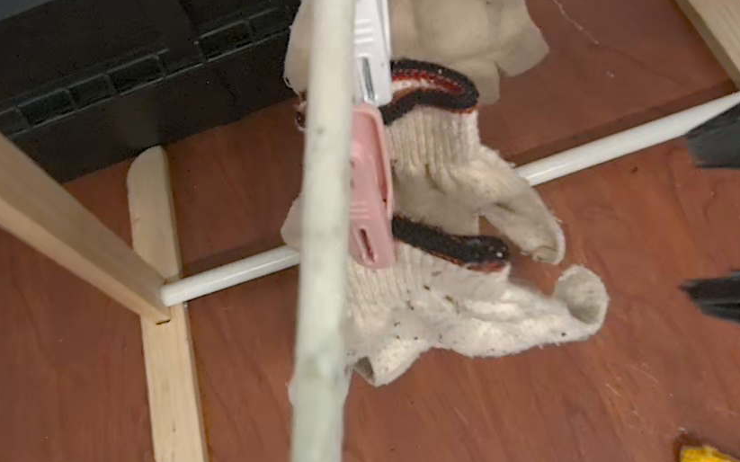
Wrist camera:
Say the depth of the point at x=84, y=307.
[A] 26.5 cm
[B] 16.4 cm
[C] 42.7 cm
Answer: C
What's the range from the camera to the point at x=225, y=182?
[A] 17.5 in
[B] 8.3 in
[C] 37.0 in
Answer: A
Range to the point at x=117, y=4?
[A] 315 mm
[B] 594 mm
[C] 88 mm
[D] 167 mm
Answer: A
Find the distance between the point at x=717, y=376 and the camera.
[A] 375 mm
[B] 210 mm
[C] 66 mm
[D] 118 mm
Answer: A
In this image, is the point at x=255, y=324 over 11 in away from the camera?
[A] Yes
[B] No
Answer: A
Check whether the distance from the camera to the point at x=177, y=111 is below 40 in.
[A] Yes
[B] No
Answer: A
